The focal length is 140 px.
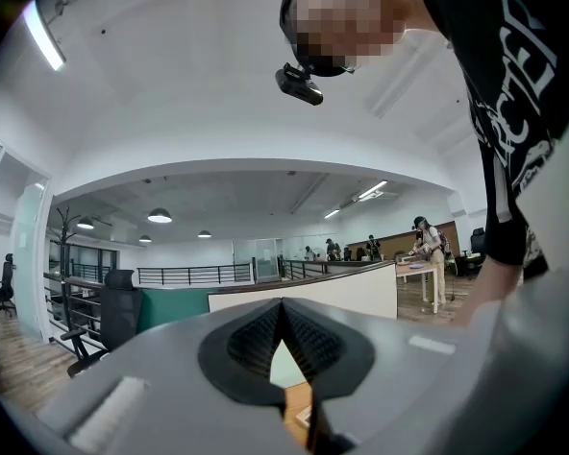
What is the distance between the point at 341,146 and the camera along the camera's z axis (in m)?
1.63

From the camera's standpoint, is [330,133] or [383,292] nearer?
[383,292]

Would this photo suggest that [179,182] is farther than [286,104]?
Yes

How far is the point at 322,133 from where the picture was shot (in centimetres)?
158.9

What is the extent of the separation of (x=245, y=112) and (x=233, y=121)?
206 mm

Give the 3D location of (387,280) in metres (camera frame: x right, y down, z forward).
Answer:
(1.088, 0.561, 1.283)

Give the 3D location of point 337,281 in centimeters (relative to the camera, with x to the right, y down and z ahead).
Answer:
(45.9, 46.8, 116.1)

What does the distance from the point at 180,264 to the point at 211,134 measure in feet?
18.23

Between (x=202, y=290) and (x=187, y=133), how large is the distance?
1.50 m

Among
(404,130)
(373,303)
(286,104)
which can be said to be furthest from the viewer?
(404,130)

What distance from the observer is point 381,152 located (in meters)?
1.83

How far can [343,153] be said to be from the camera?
5.301 feet

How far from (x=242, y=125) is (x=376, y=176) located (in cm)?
192.7

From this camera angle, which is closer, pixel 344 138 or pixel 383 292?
pixel 383 292

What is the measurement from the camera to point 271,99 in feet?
4.95

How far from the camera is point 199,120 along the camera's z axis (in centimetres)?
123.2

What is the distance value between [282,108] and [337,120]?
805 mm

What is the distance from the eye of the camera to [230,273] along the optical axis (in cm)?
559.9

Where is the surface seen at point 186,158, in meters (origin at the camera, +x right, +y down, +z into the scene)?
(-0.905, -0.642, 1.132)

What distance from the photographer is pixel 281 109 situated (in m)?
1.51

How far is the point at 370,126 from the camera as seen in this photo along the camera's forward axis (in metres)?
1.88

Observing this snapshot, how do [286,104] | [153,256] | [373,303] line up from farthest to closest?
1. [153,256]
2. [286,104]
3. [373,303]

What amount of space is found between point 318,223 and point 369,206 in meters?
2.08
